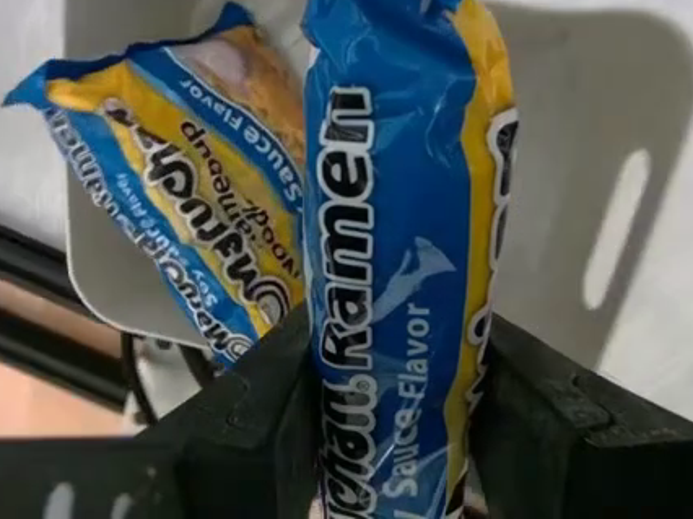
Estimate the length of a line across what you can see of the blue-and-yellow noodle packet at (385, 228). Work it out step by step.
Real size ≈ 2.6 cm
Endpoints: (306, 229), (503, 227)
Size in pixels = sqrt((503 - 306)^2 + (229 - 227)^2) = 197 px
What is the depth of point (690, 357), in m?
0.255
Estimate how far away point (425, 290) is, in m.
0.067
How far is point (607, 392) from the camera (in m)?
0.064
